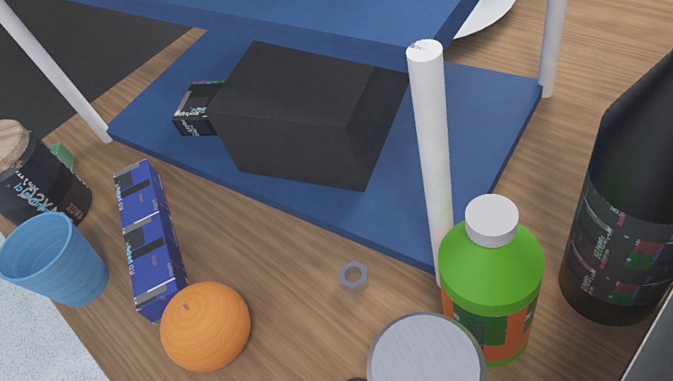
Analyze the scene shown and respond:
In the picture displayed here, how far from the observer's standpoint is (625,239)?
0.305m

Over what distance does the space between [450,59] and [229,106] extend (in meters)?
0.307

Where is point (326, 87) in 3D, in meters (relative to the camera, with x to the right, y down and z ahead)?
(-0.009, -0.101, 0.474)

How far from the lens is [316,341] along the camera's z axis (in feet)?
1.451

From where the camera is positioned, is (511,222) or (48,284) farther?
(48,284)

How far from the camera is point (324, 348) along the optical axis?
1.432 ft

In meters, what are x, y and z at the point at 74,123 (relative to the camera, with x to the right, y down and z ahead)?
(-0.396, -0.102, 0.737)

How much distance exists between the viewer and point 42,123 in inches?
36.91

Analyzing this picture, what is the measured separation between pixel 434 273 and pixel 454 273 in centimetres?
14.0

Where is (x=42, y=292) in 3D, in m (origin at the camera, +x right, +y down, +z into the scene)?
(-0.289, 0.100, 0.482)

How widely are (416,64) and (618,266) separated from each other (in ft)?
0.671

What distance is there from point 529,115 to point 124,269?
1.563ft

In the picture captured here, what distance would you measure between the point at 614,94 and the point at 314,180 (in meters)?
0.346

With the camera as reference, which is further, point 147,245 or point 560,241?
point 147,245

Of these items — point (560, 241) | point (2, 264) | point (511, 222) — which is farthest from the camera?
point (2, 264)

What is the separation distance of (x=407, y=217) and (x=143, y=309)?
269 millimetres

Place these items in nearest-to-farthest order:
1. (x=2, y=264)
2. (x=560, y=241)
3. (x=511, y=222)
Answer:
(x=511, y=222), (x=560, y=241), (x=2, y=264)

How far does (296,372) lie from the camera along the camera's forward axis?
0.429m

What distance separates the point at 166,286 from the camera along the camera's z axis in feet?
1.540

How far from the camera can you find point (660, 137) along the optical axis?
24.8cm

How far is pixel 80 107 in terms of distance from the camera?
0.638 meters

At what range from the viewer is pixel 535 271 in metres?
0.306

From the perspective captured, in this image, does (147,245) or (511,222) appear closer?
(511,222)
